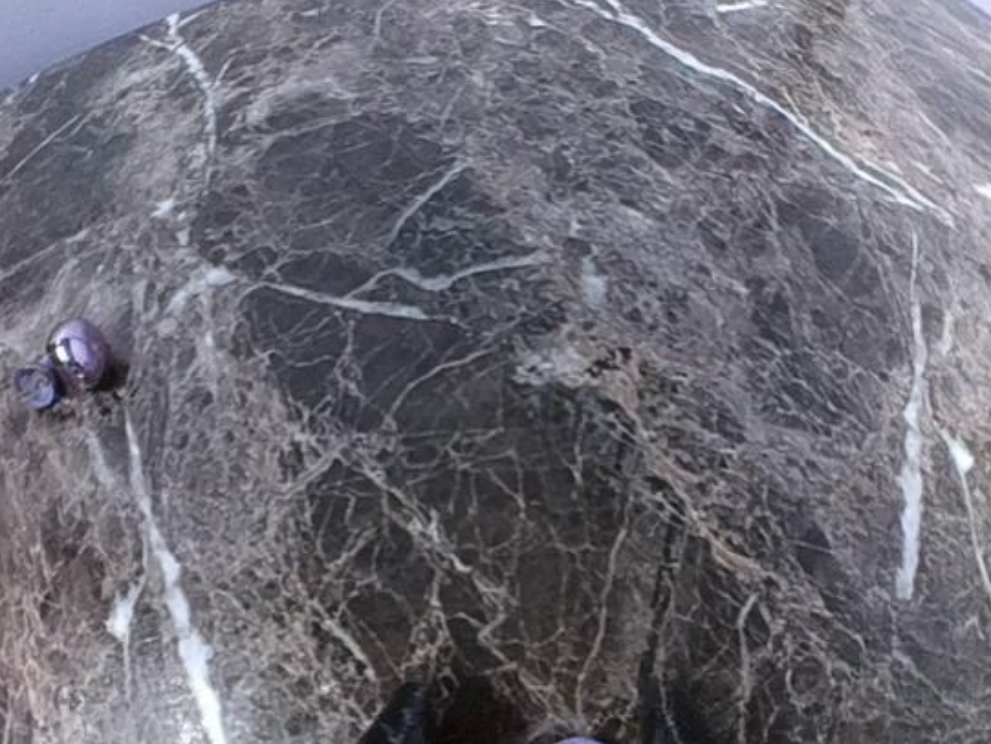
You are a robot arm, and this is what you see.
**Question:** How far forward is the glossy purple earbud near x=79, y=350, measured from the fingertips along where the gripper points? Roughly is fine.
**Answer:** 5 centimetres forward.

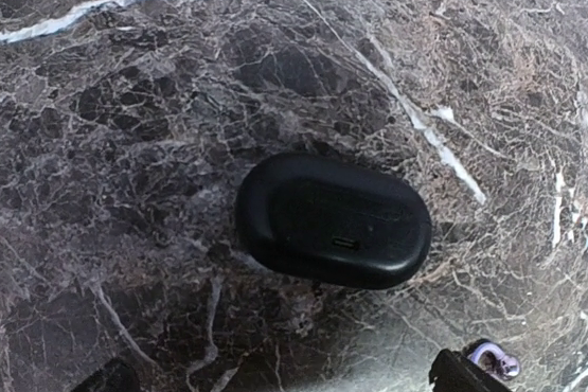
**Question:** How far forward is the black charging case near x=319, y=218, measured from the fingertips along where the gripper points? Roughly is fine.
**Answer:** 3 centimetres forward.

